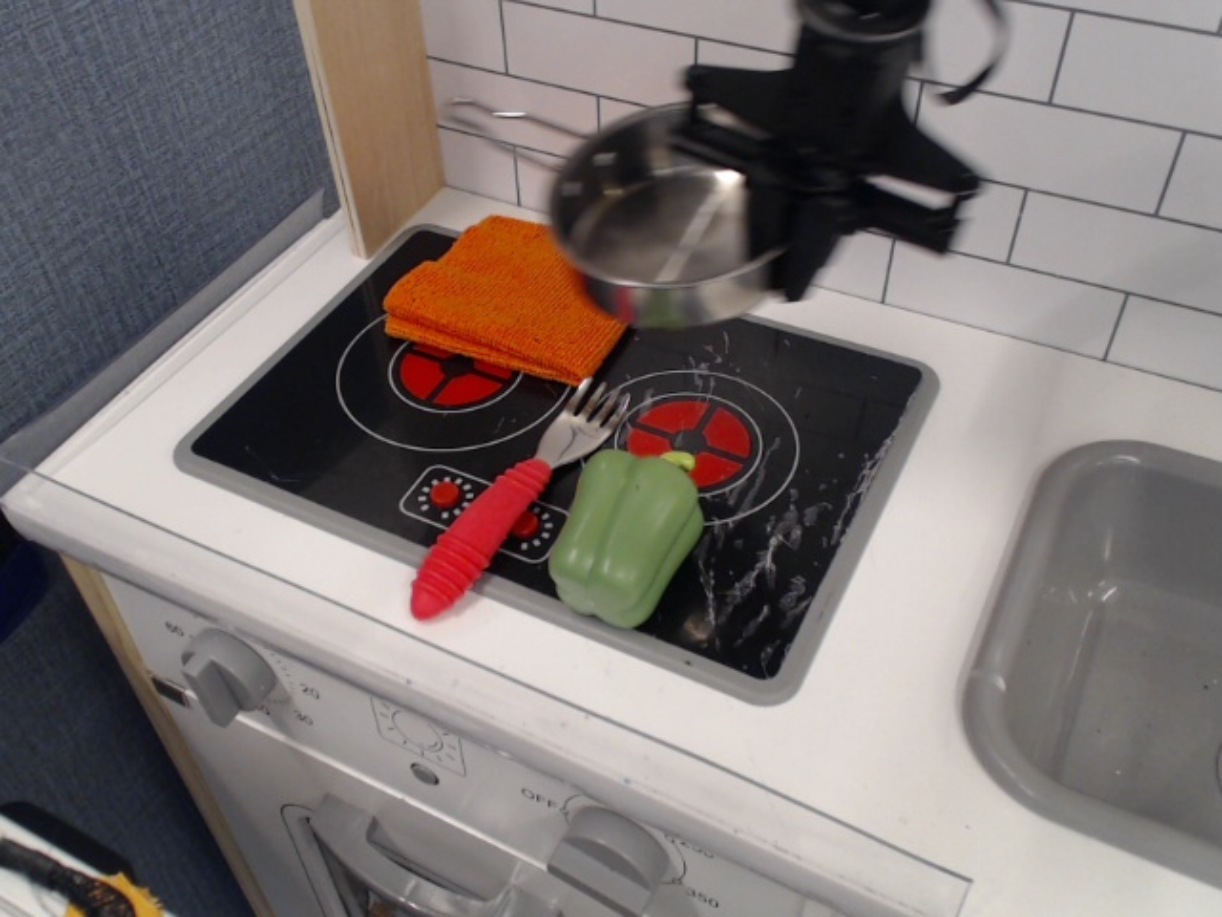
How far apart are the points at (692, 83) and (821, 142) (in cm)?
4.9
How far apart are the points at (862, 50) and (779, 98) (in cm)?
5.5
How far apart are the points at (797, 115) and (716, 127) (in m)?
0.04
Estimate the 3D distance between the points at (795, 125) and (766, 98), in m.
0.02
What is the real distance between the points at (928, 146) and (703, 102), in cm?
7.6
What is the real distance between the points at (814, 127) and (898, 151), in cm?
2.9
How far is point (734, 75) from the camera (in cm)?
38.5
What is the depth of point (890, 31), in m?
0.33
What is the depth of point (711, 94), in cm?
37.9
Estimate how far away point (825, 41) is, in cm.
32.9
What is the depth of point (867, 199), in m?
0.38
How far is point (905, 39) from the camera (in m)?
0.33
